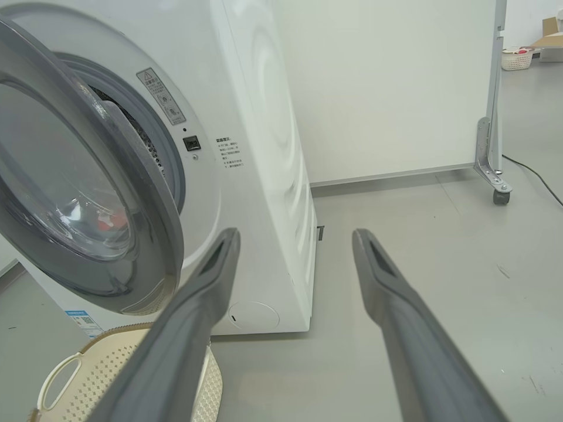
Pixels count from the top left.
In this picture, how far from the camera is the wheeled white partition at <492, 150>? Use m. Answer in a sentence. In this image, the depth of the wheeled white partition at <492, 150> is roughly 0.884 m.
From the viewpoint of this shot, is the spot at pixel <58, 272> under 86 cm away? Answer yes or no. Yes
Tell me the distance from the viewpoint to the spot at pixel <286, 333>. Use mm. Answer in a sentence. From the viewpoint of this photo, the spot at pixel <286, 333> is 625 mm away.
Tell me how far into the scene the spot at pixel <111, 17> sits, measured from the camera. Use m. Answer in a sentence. The spot at pixel <111, 17> is at a depth of 0.310 m.
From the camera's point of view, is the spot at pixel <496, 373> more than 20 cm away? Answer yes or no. Yes
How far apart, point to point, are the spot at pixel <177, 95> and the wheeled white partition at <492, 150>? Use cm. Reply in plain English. Straight-line distance, the spot at pixel <177, 95> to the wheeled white partition at <492, 150>: 95.1 cm.
